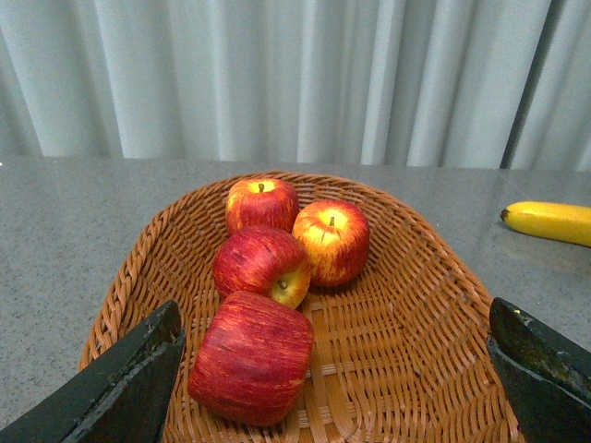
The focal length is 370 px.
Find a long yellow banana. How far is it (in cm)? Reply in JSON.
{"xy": [560, 221], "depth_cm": 40.9}
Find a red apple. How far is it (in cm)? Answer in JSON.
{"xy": [331, 228], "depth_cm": 29.3}
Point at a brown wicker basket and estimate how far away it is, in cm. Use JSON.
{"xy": [403, 373], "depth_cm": 24.8}
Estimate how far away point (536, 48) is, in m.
0.541
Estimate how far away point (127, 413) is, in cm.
7.2
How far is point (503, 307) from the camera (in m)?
0.092
